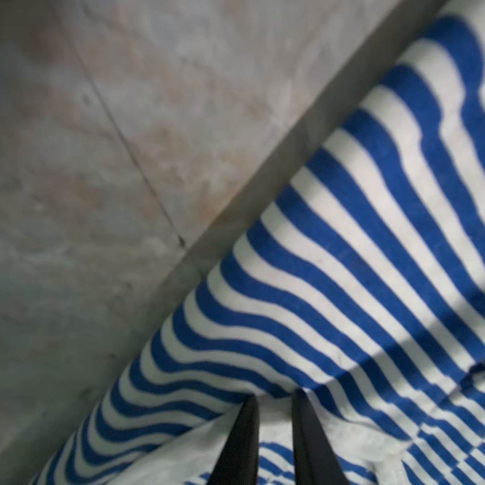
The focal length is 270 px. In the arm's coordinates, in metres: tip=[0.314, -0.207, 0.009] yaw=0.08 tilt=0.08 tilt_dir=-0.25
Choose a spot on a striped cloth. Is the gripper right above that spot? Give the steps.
Striped cloth: at (481, 199)
Going straight down, the gripper lands at: (274, 404)
Error right in the image ~ 0.049 m
Error up in the image ~ 0.068 m
Image right, in the arm's axes = (cos(yaw), sin(yaw)) = (cos(0.08), sin(0.08)) = (0.997, 0.080)
Image up, in the arm's axes = (-sin(yaw), cos(yaw)) = (-0.080, 0.997)
Move = error right * image right + error up * image up = 0.049 * (0.997, 0.080) + 0.068 * (-0.080, 0.997) = (0.043, 0.072) m
Goal = tip + move = (0.314, -0.207) + (0.043, 0.072) = (0.357, -0.135) m
Distance to move = sqrt(0.043**2 + 0.072**2) = 0.084 m
Lined up (within 0.02 m)? 0.084 >= 0.02, so no
